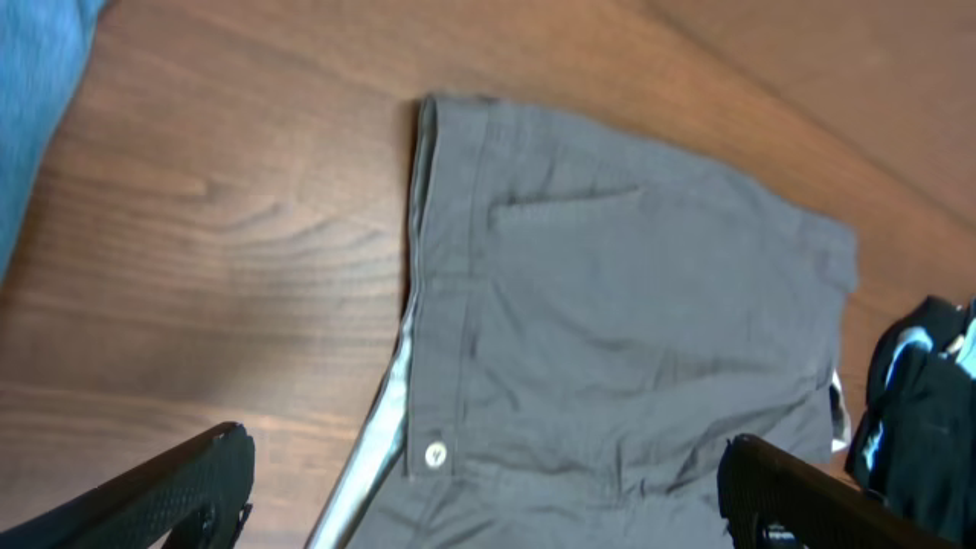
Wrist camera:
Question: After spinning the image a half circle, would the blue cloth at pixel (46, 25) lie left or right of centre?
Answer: right

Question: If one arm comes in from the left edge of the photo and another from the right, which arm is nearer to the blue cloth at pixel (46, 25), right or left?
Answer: left

